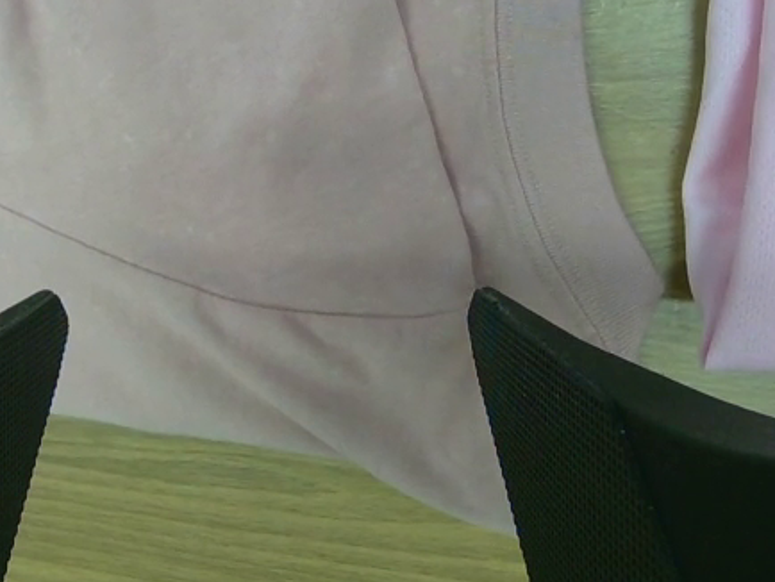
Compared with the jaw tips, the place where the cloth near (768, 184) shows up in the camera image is higher.
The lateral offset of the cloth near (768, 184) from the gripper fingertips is 11.3 cm right.
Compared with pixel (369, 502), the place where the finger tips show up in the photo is higher.
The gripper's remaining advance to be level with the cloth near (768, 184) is 2.3 cm.
